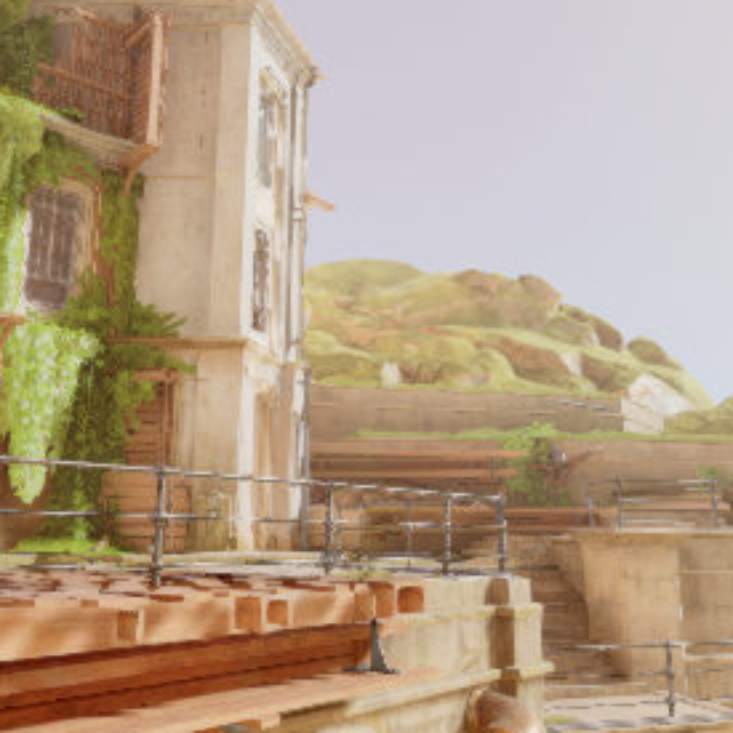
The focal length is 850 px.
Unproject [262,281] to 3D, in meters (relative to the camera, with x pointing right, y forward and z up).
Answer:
(-2.58, 21.23, 2.15)

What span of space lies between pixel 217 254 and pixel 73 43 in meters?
5.74

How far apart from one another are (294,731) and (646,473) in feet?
58.7

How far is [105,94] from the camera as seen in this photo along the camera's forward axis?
65.4 feet

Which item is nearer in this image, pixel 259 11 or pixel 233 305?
pixel 233 305

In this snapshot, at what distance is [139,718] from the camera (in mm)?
5467

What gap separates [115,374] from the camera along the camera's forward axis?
1832cm

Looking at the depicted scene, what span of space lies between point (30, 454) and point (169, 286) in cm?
465

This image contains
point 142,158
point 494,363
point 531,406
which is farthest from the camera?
point 494,363

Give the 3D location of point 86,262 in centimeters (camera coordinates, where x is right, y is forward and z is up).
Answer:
(-614, 1876, 230)

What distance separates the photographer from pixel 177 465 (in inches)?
716

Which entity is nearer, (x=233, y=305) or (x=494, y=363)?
(x=233, y=305)

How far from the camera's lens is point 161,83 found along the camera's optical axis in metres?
18.8

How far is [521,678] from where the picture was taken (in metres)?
9.68

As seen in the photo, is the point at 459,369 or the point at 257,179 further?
the point at 459,369

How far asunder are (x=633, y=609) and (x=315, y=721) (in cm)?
817

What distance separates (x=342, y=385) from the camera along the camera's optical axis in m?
24.8

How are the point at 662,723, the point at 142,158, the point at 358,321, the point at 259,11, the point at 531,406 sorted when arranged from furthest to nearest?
1. the point at 358,321
2. the point at 531,406
3. the point at 259,11
4. the point at 142,158
5. the point at 662,723

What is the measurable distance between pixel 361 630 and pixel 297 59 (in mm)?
18463

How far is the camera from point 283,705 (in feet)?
19.5

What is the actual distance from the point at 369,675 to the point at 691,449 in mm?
18408

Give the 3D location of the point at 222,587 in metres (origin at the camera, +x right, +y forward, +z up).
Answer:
(-1.07, 6.41, -1.64)

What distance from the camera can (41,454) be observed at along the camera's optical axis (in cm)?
1711
